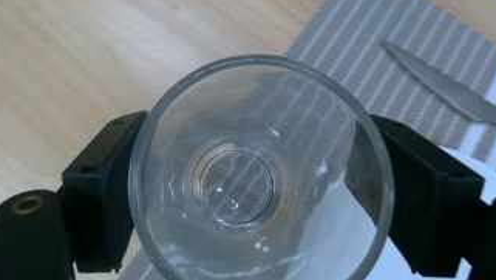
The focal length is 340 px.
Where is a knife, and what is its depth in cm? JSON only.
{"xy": [462, 101], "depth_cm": 26.2}
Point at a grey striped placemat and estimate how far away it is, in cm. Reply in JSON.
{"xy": [370, 28], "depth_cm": 27.3}
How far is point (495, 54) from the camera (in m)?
0.279
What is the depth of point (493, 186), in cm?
24.3
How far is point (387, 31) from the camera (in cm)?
27.4
